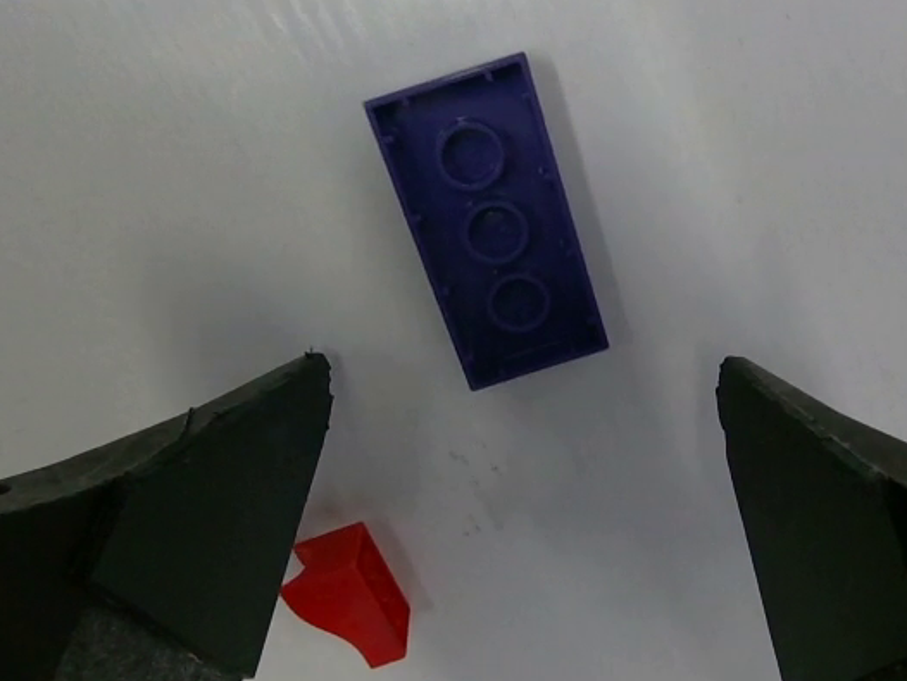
Suppose the robot picks up the small red lego at (347, 590), then the purple lego at (487, 221). Which way does its hand move between the picks, right or left?
right

Does nudging the small red lego at (347, 590) on its left side, as the camera sees it, move it farther or closer, relative to the purple lego at (487, 221)?
closer

Sorting the small red lego at (347, 590) and the purple lego at (487, 221) by pixel row counted from the top, smallest first, which ends up first in the list: the purple lego at (487, 221) or the small red lego at (347, 590)?
the purple lego

Reading the photo as a north-up map, which of the purple lego at (487, 221) or the small red lego at (347, 590) would you reach first when walking in from its northern edge?
the purple lego

